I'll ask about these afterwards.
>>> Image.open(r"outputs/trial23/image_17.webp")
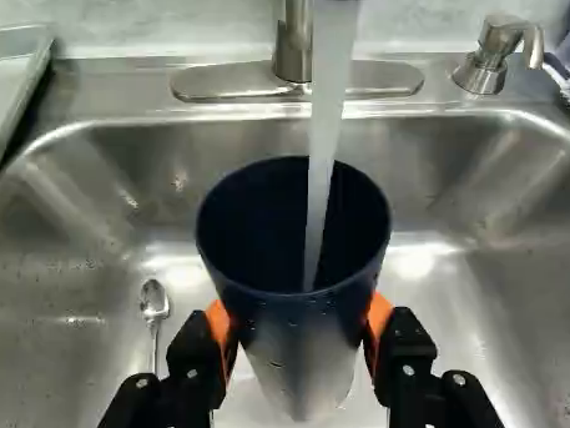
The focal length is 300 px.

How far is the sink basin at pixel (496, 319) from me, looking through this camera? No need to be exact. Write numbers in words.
thirty-six centimetres
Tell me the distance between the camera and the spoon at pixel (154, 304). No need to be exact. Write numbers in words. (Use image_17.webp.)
thirty-eight centimetres
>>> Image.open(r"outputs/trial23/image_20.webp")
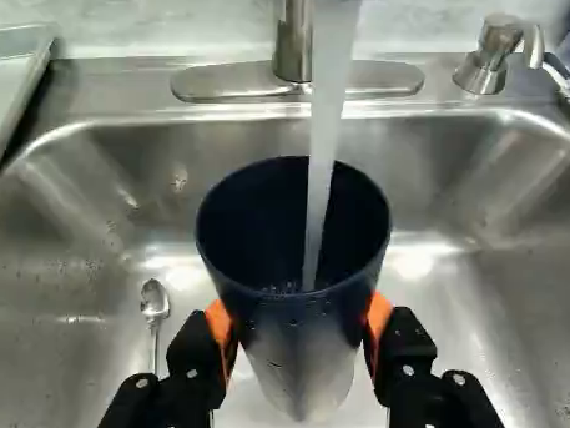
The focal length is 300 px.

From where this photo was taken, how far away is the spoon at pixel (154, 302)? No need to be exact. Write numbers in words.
thirty-eight centimetres
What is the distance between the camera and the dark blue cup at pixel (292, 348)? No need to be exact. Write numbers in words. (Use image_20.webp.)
twelve centimetres
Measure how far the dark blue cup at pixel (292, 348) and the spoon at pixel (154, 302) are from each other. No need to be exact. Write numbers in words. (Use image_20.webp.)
thirty-two centimetres
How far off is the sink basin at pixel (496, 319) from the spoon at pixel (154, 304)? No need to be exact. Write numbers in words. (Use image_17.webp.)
forty-four centimetres
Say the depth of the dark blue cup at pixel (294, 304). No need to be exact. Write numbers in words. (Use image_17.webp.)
ten centimetres
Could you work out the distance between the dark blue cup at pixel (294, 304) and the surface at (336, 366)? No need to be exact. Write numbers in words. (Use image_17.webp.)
seven centimetres
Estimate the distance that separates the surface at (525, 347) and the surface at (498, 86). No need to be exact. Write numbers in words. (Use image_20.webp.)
thirty centimetres
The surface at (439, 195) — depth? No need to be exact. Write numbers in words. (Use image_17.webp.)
thirty-eight centimetres
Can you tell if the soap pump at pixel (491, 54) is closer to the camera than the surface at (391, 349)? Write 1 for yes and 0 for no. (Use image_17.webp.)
0
